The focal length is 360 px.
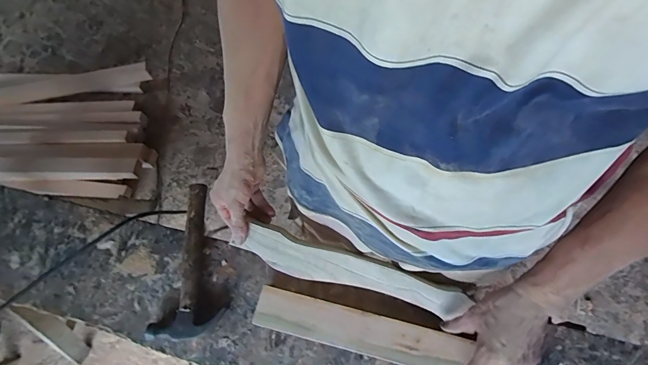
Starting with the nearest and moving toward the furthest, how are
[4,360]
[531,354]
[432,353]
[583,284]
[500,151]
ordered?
[500,151], [583,284], [531,354], [432,353], [4,360]

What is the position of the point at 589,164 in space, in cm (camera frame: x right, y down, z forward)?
(21.7, -1.5, 29.8)

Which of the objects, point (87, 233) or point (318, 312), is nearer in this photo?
point (318, 312)

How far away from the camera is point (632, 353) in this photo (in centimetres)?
60.4

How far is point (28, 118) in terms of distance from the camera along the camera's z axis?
1.451m

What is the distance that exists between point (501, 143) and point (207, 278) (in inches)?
22.68

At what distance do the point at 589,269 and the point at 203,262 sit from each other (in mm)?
591

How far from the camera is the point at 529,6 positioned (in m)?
0.184

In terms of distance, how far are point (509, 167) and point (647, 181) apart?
0.189 metres

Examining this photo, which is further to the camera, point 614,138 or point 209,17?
point 209,17

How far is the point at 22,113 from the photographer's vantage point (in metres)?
1.459

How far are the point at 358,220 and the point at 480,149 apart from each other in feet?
0.720

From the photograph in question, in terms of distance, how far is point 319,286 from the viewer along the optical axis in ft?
2.183

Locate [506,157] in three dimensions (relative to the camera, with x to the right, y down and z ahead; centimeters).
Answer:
(13.7, -1.9, 27.4)

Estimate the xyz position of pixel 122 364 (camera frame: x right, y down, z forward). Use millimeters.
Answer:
(-663, 595, 1194)

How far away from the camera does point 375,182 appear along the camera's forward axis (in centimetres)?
32.7

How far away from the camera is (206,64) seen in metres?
1.619

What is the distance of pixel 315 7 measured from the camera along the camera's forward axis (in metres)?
0.238

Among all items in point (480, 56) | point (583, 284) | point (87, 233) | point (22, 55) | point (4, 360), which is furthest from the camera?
point (22, 55)

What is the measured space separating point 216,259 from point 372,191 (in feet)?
1.490

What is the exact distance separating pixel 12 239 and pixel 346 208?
0.683 metres

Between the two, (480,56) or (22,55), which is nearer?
(480,56)

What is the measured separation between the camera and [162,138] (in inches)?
60.92
